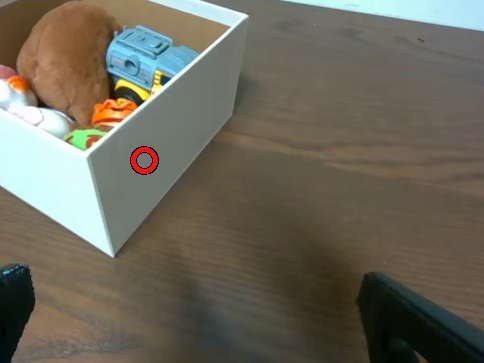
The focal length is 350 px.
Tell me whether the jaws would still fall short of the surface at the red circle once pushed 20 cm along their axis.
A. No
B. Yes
A
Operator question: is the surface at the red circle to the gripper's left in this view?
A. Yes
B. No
A
